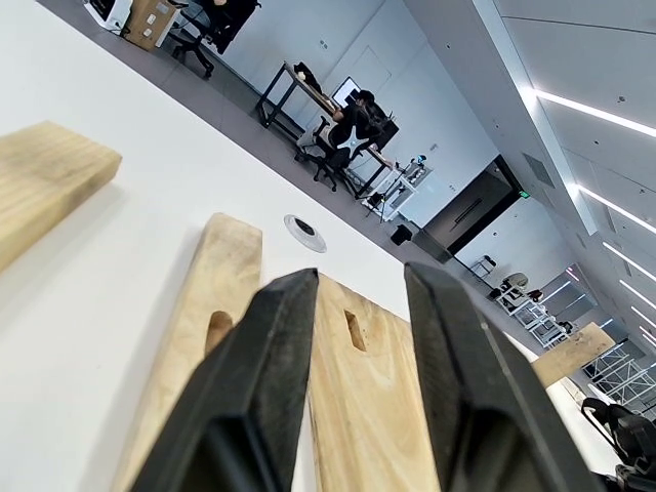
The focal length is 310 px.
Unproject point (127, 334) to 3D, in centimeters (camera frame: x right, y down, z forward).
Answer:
(-10.4, 3.5, 14.8)

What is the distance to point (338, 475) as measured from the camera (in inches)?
5.96

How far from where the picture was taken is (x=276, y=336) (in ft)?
0.210

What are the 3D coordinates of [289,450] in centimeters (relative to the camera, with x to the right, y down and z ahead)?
(-1.3, 4.3, 7.0)

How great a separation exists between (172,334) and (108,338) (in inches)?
1.21

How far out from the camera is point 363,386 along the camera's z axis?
0.202 m

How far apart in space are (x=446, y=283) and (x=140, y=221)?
0.211m

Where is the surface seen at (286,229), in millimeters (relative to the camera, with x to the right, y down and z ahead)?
(-69, -39, 360)

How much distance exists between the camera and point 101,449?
11.1cm

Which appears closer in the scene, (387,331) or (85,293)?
(85,293)

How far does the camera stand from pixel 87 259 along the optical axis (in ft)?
0.529

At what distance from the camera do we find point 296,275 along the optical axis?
8.5 cm

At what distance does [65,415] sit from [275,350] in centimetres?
10.6

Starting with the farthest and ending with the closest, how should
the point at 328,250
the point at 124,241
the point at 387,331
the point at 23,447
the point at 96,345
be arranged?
1. the point at 328,250
2. the point at 387,331
3. the point at 124,241
4. the point at 96,345
5. the point at 23,447

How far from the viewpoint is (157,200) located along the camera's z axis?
236 mm

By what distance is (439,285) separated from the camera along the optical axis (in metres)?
0.075

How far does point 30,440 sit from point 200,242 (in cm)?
12.8

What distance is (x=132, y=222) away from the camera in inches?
7.97

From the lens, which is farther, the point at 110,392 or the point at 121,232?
the point at 121,232

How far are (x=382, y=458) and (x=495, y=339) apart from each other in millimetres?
143

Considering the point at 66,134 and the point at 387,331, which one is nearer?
the point at 66,134

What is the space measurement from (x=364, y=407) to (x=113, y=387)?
12.9 centimetres

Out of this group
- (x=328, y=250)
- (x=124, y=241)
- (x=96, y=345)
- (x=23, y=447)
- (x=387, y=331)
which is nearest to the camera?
(x=23, y=447)
